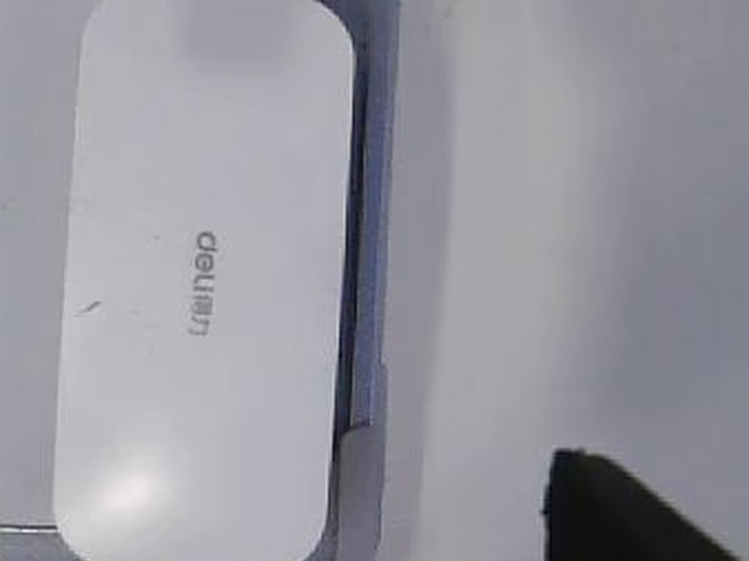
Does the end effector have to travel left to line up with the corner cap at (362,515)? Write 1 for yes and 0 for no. 0
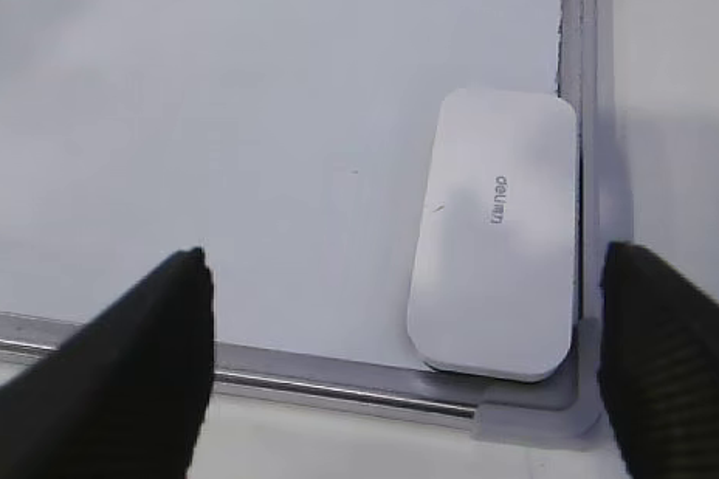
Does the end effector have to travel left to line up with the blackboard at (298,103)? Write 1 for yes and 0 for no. 1
